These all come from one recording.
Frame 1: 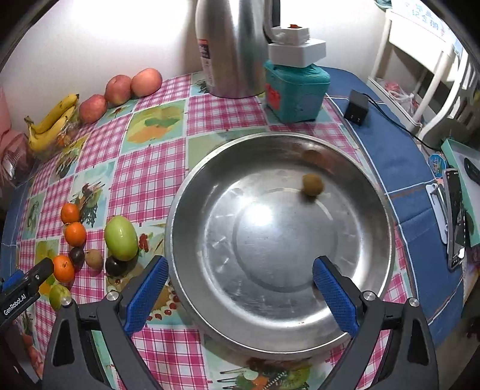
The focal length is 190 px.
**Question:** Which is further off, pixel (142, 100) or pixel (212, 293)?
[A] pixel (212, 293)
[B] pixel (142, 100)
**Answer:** [B] pixel (142, 100)

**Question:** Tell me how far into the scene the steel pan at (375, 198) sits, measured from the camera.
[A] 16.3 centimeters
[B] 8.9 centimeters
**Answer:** [A] 16.3 centimeters

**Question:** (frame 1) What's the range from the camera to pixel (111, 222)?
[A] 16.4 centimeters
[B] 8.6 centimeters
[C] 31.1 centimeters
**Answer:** [A] 16.4 centimeters

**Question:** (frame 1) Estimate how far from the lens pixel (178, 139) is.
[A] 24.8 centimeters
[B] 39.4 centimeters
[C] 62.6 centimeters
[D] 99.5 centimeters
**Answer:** [A] 24.8 centimeters

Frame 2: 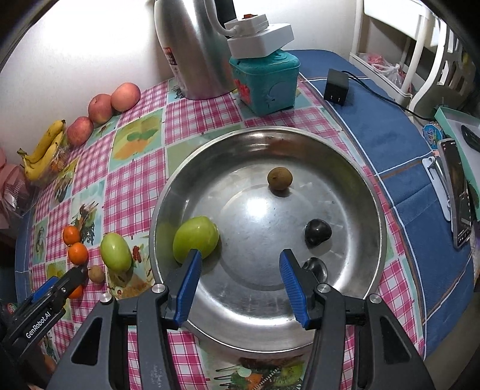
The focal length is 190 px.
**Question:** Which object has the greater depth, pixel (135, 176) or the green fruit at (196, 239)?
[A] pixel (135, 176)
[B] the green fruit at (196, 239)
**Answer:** [A] pixel (135, 176)

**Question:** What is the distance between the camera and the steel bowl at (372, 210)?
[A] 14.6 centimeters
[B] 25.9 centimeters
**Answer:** [A] 14.6 centimeters

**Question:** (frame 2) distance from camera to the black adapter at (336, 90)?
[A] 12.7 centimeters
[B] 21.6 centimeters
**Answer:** [B] 21.6 centimeters

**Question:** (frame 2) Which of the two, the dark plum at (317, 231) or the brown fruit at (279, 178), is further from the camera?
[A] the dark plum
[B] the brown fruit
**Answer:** [B] the brown fruit

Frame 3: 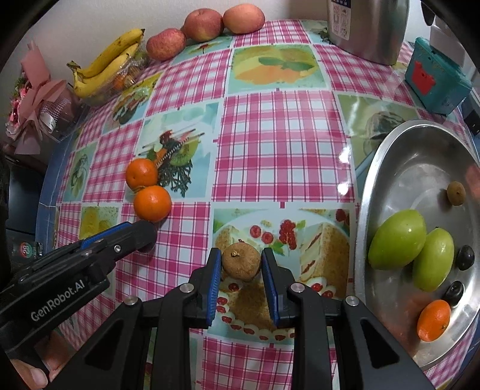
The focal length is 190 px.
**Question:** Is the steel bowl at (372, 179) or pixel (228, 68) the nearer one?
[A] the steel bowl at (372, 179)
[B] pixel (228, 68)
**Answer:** [A] the steel bowl at (372, 179)

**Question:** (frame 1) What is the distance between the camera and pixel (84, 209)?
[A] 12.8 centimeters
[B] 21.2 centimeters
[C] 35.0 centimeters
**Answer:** [B] 21.2 centimeters

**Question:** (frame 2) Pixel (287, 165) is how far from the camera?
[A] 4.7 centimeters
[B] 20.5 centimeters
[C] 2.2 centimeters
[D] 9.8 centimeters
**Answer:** [B] 20.5 centimeters

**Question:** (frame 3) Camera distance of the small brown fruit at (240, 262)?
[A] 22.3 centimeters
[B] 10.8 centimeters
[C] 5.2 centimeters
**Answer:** [B] 10.8 centimeters

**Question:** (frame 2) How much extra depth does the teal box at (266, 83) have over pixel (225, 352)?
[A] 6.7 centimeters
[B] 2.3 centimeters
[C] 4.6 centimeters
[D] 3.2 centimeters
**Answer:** [C] 4.6 centimeters

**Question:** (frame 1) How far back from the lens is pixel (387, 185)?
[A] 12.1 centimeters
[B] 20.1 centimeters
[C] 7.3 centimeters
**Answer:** [B] 20.1 centimeters

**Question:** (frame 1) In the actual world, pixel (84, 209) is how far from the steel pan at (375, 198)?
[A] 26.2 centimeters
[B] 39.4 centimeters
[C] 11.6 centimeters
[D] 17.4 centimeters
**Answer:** [B] 39.4 centimeters

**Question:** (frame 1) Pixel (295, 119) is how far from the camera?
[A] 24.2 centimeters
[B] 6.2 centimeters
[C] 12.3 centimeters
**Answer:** [A] 24.2 centimeters

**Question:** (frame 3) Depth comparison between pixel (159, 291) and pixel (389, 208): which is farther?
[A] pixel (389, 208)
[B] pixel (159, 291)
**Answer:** [B] pixel (159, 291)

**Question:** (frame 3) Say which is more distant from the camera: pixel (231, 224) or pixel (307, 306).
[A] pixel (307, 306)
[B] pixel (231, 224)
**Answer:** [B] pixel (231, 224)

